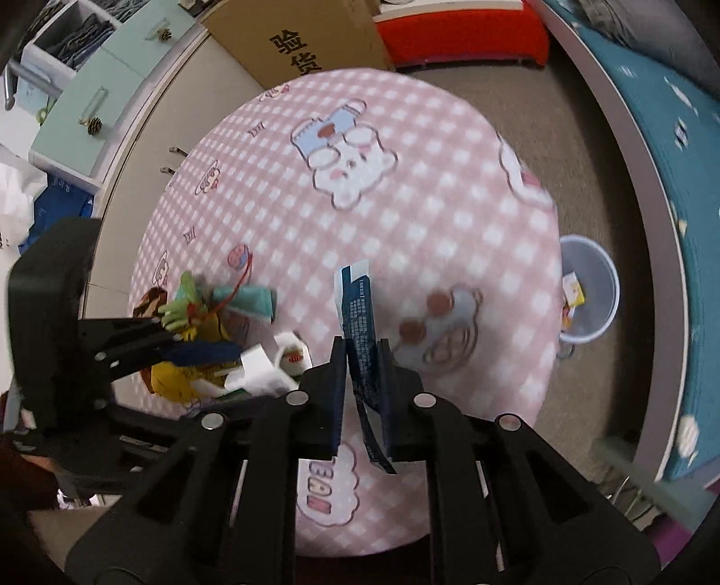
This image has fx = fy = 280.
Q1. If I'm looking through this camera, how far away is the dark blue wrapper located at (357, 310)?
1. 7 inches
2. 5 inches
A1. 2

Q2. From the camera, how far is the translucent bin located at (595, 293)?
1. 22 inches
2. 41 inches
A2. 1

Q3. i need the depth for pixel (333, 59)
1. 49 inches
2. 18 inches
3. 30 inches
A3. 3

